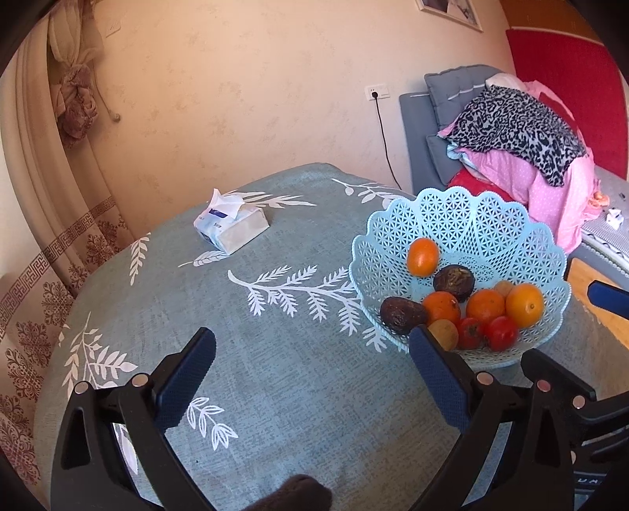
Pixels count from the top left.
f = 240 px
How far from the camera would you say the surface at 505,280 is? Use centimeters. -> 17.5 cm
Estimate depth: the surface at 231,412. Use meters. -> 0.175 m
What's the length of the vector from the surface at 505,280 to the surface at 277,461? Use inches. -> 9.9 in
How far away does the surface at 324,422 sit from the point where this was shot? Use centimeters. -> 15.4 cm
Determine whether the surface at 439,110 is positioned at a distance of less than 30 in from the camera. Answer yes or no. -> No
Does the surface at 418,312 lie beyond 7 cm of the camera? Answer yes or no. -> Yes
